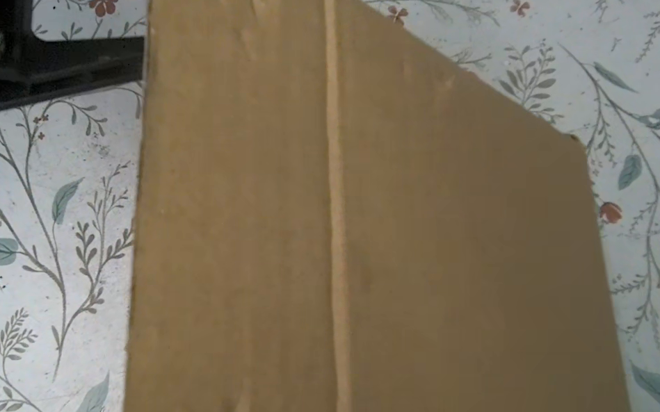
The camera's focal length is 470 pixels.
less depth (the spot at (149, 235) vs the spot at (585, 119)):
the spot at (149, 235)
distance from camera to the spot at (304, 292):
9.9 cm
deeper object, the spot at (241, 274) vs the spot at (423, 35):
the spot at (423, 35)
the spot at (149, 235) / the spot at (331, 258) distance:
4.3 cm
the spot at (421, 401) depth estimate:
11.4 cm
depth to the spot at (331, 258):
10.7 cm
range the spot at (421, 401) to the spot at (304, 292):
4.1 cm
